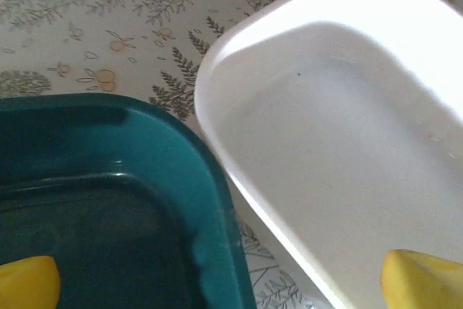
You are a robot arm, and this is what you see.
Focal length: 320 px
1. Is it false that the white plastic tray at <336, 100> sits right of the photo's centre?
no
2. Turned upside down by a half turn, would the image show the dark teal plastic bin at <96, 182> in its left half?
no
